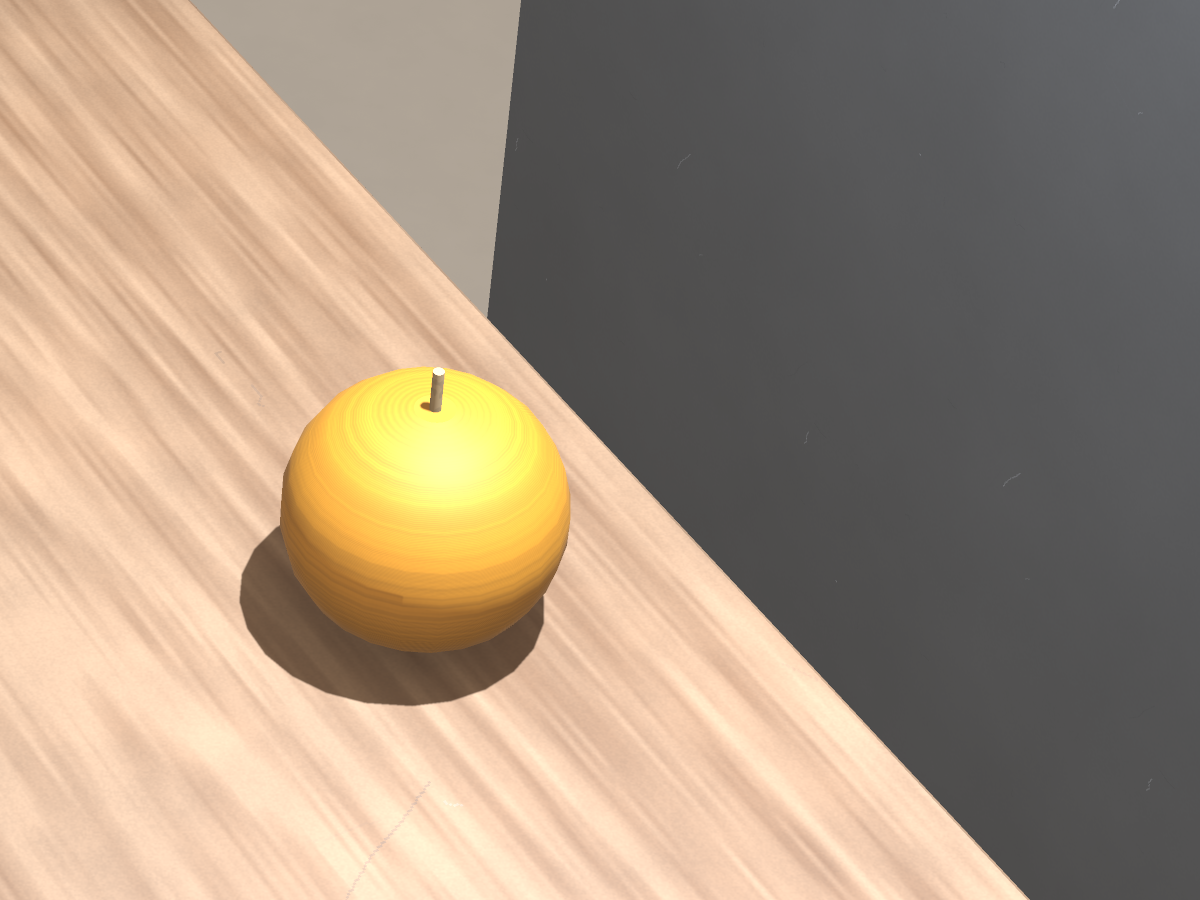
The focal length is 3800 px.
[request] Please report the distance between the lens and point [479, 549].
[reply] About 77.9 centimetres
[request] Please report the distance between the lens and point [190, 347].
[reply] About 88.2 centimetres
[request] Please report the distance between the lens and point [309, 537].
[reply] About 78.6 centimetres
[request] Please report the distance between the lens and point [461, 452].
[reply] About 78.0 centimetres
[request] Please report the distance between the lens and point [816, 857].
[reply] About 78.1 centimetres
[request] Please report the distance between the lens and point [411, 606].
[reply] About 78.2 centimetres
[request] Tell me how far into the scene point [564, 379] sits, measured from the camera.
[reply] About 118.7 centimetres
[request] How far is point [816, 857] to point [411, 606]?
[reply] About 9.8 centimetres
